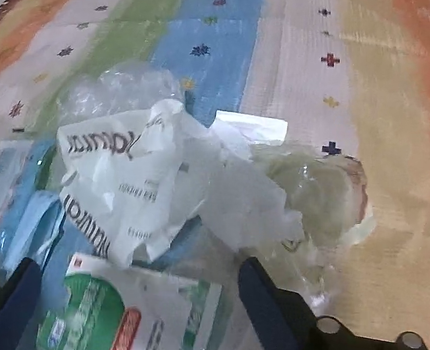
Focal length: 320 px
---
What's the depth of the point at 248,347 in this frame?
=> 176 millimeters.
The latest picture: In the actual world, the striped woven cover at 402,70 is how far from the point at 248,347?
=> 318 millimeters.
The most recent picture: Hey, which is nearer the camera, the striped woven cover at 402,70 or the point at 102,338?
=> The point at 102,338.
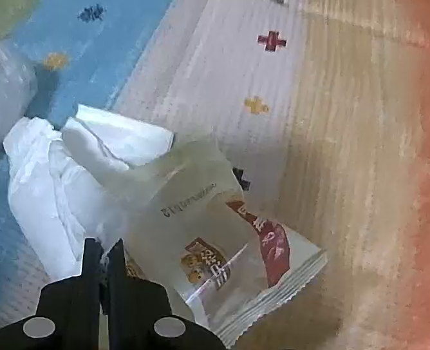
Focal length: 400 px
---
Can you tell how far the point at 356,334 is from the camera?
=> 179 millimeters.
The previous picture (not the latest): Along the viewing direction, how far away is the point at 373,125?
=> 265 millimeters.
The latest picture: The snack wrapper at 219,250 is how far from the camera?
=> 137 millimeters.
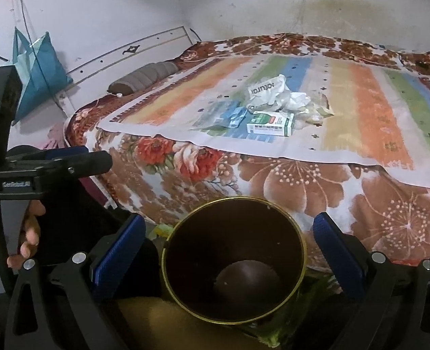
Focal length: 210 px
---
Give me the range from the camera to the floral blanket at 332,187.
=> 315 millimeters.
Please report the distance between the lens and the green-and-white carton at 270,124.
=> 428 millimeters.
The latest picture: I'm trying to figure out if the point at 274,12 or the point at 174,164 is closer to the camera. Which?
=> The point at 174,164.
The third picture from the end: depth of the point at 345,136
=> 259 millimeters.
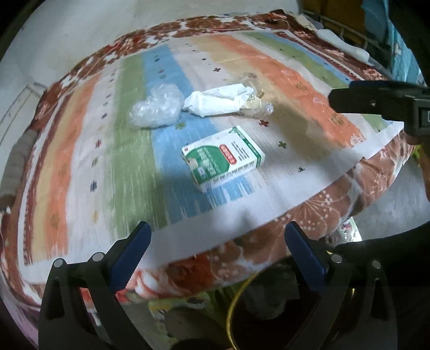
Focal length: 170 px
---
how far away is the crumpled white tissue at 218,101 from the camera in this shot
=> 273 millimeters.
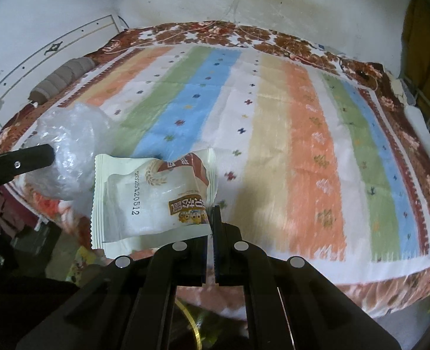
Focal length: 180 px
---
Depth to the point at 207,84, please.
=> 504 millimeters.
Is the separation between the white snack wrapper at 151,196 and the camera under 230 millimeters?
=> Yes.
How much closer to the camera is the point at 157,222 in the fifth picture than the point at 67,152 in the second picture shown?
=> 76 millimeters.
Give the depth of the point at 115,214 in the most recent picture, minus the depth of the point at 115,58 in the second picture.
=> -164 millimeters.
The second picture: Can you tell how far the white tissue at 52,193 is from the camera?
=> 158 millimeters.
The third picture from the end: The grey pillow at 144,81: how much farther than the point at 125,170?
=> 364 millimeters.
